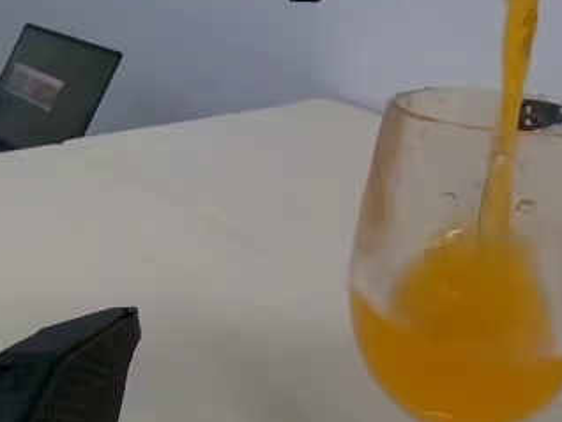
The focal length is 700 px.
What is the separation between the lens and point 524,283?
0.167m

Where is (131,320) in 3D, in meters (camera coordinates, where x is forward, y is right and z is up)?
(0.099, -0.021, -0.016)

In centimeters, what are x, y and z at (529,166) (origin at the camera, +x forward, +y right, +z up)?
(16.1, 5.8, 1.0)

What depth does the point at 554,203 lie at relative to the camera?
0.163 meters

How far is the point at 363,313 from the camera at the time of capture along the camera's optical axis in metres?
0.191

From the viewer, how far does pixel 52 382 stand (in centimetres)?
7.2

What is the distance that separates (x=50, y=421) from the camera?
2.77 inches

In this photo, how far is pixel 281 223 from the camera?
21.81 inches

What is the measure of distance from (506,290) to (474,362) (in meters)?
0.021

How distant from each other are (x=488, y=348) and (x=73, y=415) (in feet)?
0.399

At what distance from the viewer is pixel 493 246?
0.545 ft

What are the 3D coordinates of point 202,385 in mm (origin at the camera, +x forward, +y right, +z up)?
(348, -39, -89)

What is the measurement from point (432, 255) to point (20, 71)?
1.212m

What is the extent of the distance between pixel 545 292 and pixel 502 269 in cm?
1.3

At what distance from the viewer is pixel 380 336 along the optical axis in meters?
0.186

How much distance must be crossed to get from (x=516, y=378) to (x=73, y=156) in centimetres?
58.9

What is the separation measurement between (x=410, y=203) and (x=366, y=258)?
2.2cm

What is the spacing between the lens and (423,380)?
0.596ft
